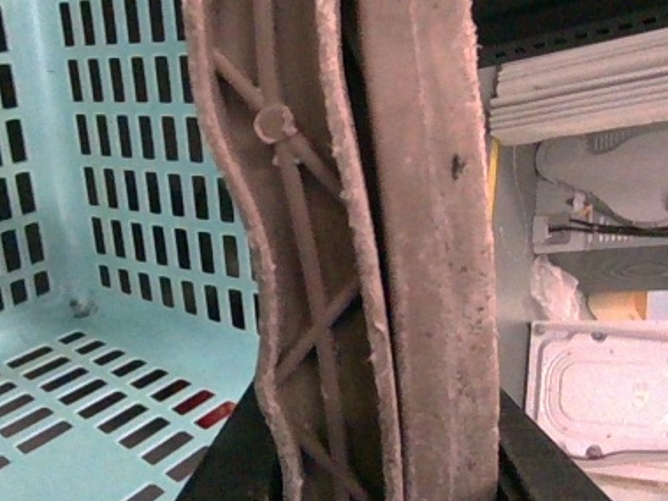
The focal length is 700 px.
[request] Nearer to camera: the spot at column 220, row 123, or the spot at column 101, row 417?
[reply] spot at column 220, row 123
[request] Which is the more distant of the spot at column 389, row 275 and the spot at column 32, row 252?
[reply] spot at column 32, row 252
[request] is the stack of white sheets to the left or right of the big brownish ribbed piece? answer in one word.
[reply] right
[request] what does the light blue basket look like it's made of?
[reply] it looks like it's made of plastic.
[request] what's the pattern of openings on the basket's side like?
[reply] it has rows of small rectangular slots.
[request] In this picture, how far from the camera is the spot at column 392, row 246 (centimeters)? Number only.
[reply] 7.4
